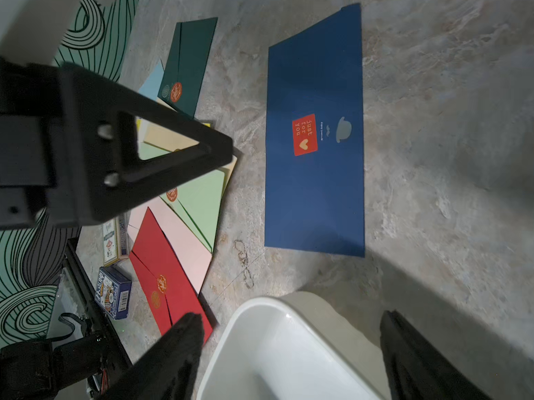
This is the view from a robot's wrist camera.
Prompt: Can u tell how long the dark blue envelope at column 314, row 131 is
Response: About 207 mm.

Prompt: Give the depth of the dark blue envelope at column 314, row 131 relative to the camera.
Response: The dark blue envelope at column 314, row 131 sits about 225 mm away.

Prompt: Estimate depth: the dark green envelope at column 193, row 33.
Response: It's roughly 346 mm from the lens.

